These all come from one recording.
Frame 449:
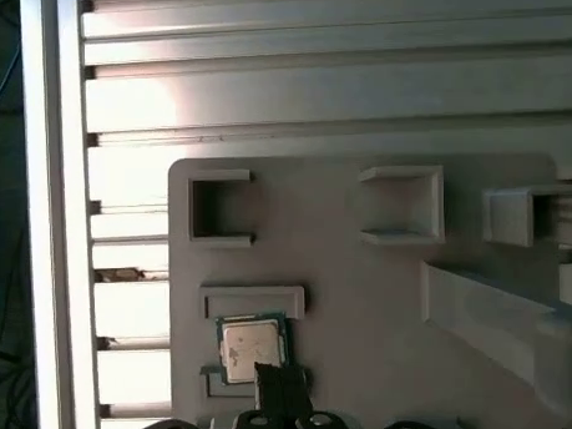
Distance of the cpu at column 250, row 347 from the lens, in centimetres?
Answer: About 26.7 cm
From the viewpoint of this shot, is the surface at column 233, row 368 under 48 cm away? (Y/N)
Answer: Y
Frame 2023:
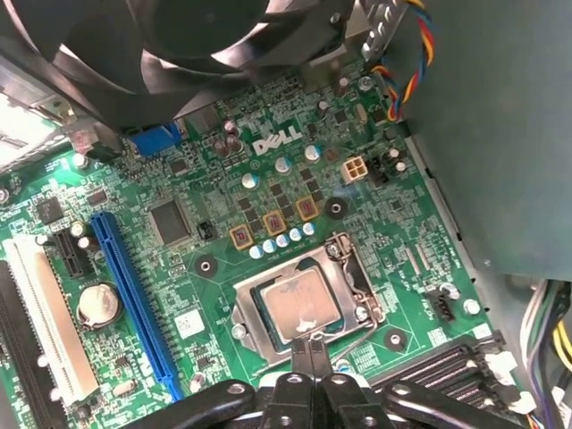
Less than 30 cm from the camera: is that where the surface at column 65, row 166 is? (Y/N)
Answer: Y
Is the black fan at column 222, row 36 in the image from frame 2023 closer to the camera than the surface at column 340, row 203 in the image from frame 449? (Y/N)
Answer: Y
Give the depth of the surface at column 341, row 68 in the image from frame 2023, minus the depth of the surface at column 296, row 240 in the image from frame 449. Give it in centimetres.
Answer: -8.9 cm
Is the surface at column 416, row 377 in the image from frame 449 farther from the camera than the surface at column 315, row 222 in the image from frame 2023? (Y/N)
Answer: Y
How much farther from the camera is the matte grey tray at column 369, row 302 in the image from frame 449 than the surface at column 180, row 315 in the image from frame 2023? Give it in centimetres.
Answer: 9.9 cm
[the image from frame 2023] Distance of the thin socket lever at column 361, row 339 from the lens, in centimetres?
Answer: About 18.4 cm
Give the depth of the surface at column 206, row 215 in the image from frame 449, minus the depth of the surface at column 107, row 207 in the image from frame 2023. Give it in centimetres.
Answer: 8.0 cm
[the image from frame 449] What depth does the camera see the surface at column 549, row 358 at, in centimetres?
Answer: About 15.1 cm
